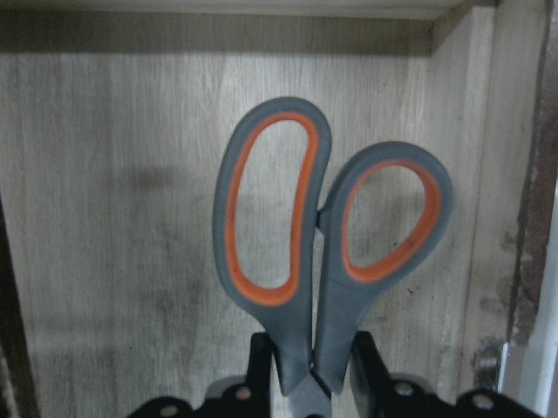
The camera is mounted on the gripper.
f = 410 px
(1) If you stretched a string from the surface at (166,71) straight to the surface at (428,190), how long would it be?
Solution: 5.0 inches
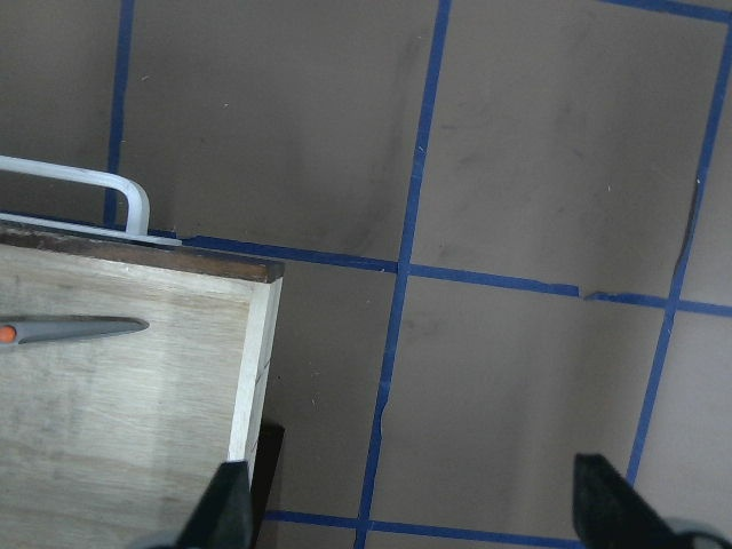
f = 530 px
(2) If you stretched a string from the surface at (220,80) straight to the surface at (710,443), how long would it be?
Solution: 21.0 inches
